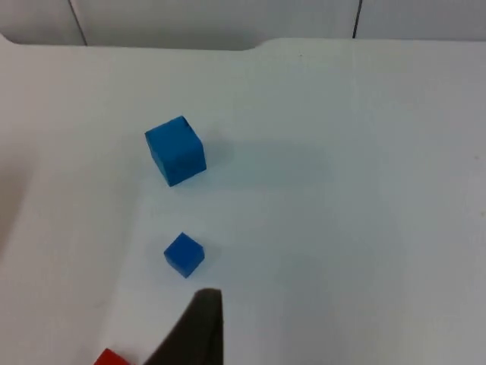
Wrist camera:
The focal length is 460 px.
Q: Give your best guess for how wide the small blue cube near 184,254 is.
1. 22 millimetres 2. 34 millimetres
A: 2
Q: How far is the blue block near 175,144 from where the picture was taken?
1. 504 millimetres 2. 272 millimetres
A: 1
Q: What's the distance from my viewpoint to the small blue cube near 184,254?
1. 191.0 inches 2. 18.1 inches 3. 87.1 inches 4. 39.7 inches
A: 2
